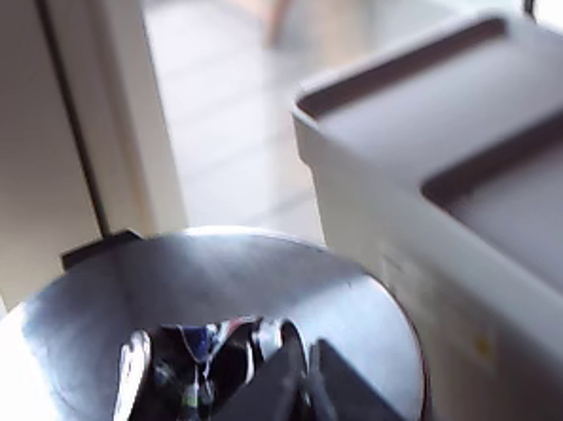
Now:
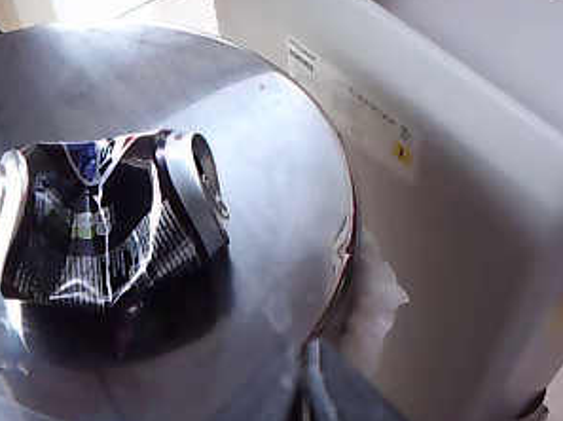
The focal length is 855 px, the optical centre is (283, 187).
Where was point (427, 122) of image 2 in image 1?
[498, 318]
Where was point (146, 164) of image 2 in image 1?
[244, 344]
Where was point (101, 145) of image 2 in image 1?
[210, 328]
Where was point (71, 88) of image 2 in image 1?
[192, 284]
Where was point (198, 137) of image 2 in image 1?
[288, 323]
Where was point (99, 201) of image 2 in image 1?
[206, 376]
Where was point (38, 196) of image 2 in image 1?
[158, 370]
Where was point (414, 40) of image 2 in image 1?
[480, 247]
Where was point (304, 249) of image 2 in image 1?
out of view
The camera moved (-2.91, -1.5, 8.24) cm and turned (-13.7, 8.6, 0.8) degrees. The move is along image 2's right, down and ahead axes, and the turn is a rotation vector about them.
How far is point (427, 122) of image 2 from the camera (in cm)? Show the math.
In image 1: (498, 318)
Lens distortion: small
With the camera's turn undone = (498, 318) rotated by (13.7, -8.6, -0.8) degrees = (364, 109)
Disparity in x = 364 - 427 = -63 px
Pixels from centre = 364 - 283 = 81 px
Depth = (focal length * move right - pixels from centre * move ahead) / disparity = (855 * (-2.91) - 81 * 8.24) / (-63) = (-2488.05 - 667.44) / (-63) = -3155.49 / (-63) = 50.1 cm
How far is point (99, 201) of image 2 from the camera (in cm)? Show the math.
In image 1: (206, 376)
Lens distortion: small
With the camera's turn undone = (206, 376) rotated by (13.7, -8.6, -0.8) degrees = (78, 172)
Disparity in y = 172 - 201 = -29 px
Pixels from centre = 172 - 187 = -15 px
Depth = (focal length * move down - pixels from centre * move ahead) / disparity = (855 * (-1.5) - (-15) * 8.24) / (-29) = (-1282.5 - (-123.6)) / (-29) = -1158.9 / (-29) = 40.0 cm
